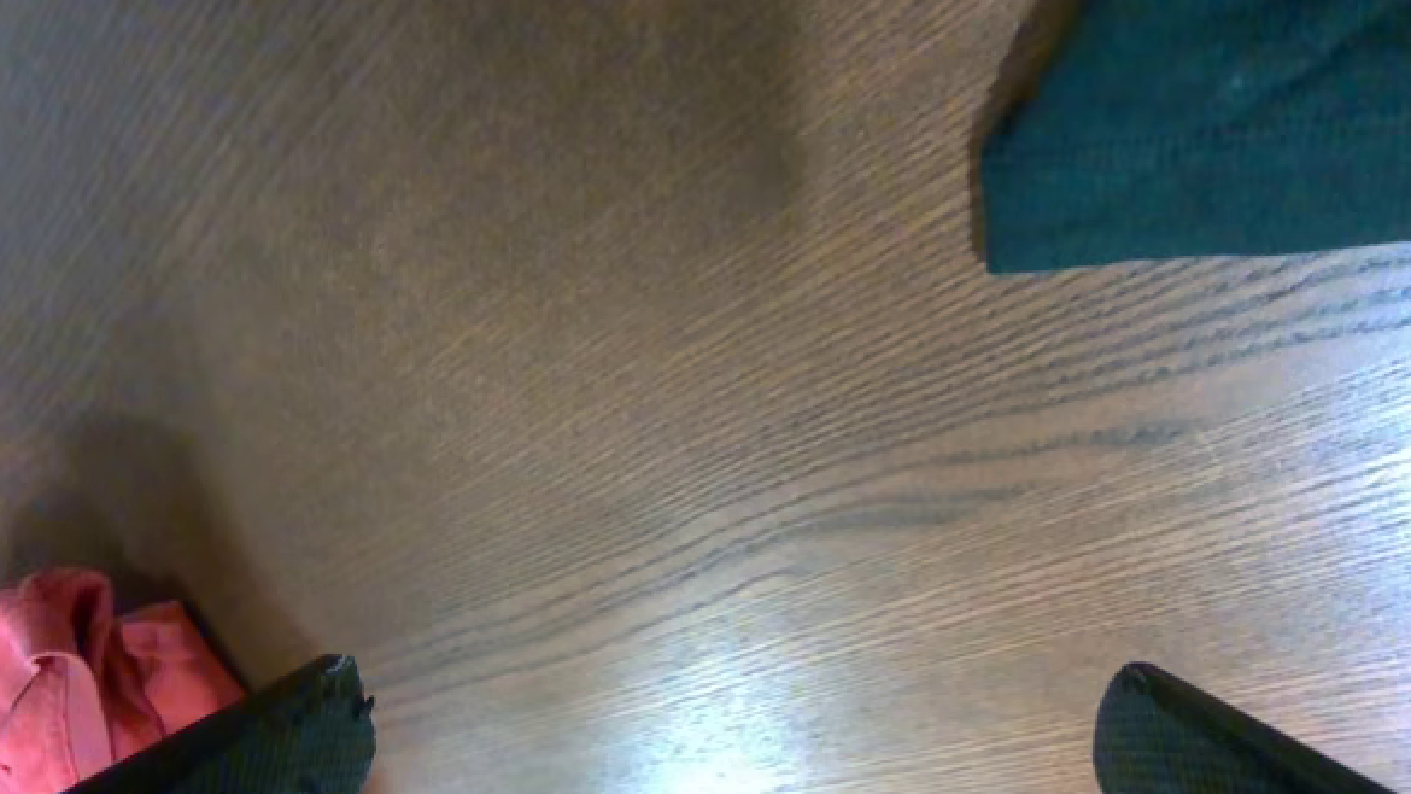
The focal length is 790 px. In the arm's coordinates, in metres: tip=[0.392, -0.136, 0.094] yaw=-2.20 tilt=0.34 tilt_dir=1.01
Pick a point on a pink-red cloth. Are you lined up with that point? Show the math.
Pink-red cloth: at (90, 679)
Spot straight below the gripper: (883, 379)
Offset right in the picture ≈ -0.284 m
Offset up in the picture ≈ -0.150 m
Picture right, in the arm's axes = (cos(yaw), sin(yaw)) = (cos(-2.20), sin(-2.20)) = (-0.589, -0.808)
Picture up, in the arm's axes = (-sin(yaw), cos(yaw)) = (0.808, -0.589)
Move = offset right × picture right + offset up × picture up = -0.284 × (-0.589, -0.808) + (-0.150) × (0.808, -0.589) = (0.046, 0.318) m
Goal = tip + move = (0.392, -0.136) + (0.046, 0.318) = (0.438, 0.182) m
Distance to move = √(0.046² + 0.318²) = 0.321 m
Lined up (within 0.02 m)? 0.321 ≥ 0.02, so no
